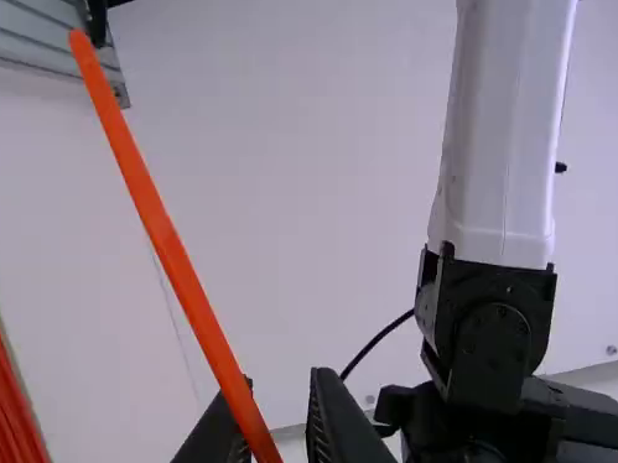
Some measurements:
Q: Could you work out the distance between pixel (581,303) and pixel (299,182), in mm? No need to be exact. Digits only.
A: 505
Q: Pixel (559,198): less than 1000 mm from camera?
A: Yes.
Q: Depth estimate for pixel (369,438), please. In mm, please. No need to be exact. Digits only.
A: 67
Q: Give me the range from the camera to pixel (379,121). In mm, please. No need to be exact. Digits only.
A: 770
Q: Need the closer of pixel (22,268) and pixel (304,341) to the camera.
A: pixel (22,268)
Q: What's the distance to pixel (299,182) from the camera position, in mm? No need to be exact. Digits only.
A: 787
